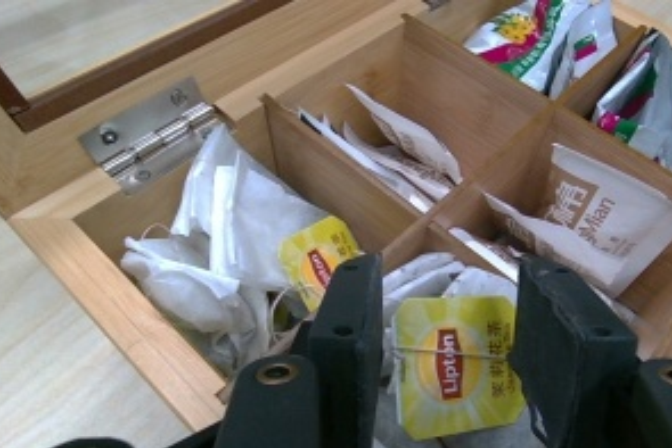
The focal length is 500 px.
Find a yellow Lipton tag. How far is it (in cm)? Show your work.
Pixel: (459, 385)
Edges: (456, 299), (463, 430)
Apparent size = sqrt((463 - 456)^2 + (430 - 299)^2) = 131 px
True size ≈ 2.8 cm
Distance from the camera = focal length * true size / apparent size = 500 * 2.8 / 131 = 10.7 cm
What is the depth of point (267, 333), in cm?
14.3
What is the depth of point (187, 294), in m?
0.13
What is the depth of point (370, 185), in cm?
15.1
